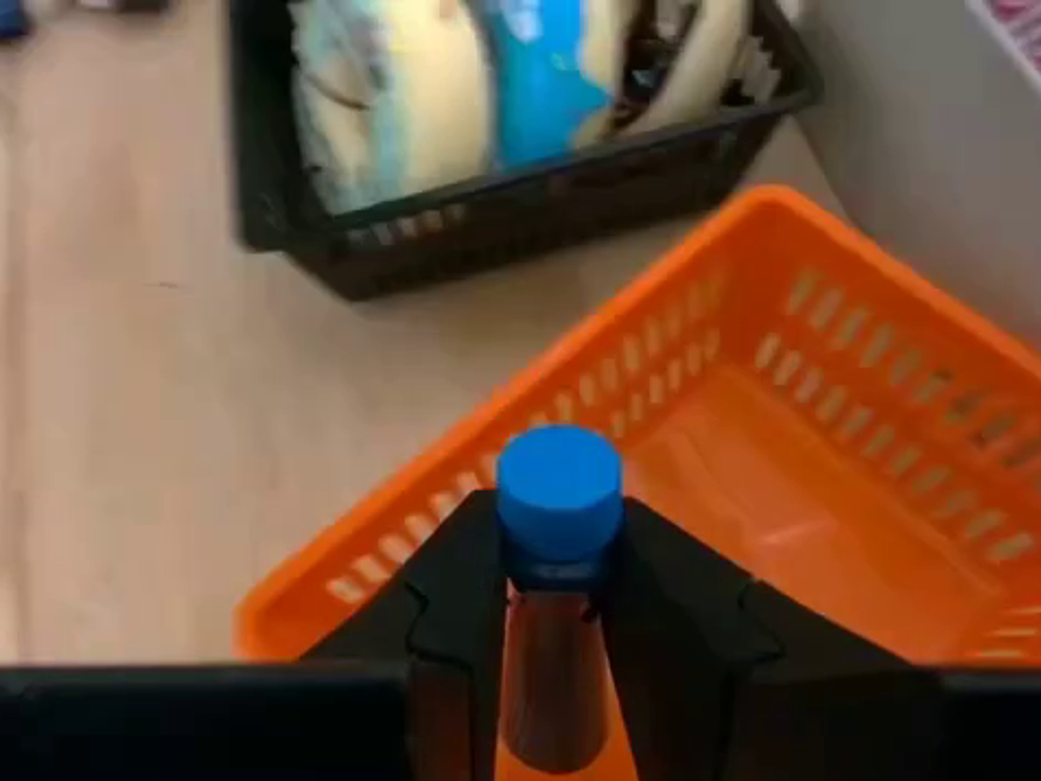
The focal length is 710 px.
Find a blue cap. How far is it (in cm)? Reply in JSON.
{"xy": [556, 493], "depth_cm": 8.4}
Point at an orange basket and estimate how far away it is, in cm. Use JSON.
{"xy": [825, 438], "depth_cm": 18.1}
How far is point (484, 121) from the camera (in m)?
0.180
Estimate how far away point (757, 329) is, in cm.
17.7
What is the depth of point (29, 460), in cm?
21.9
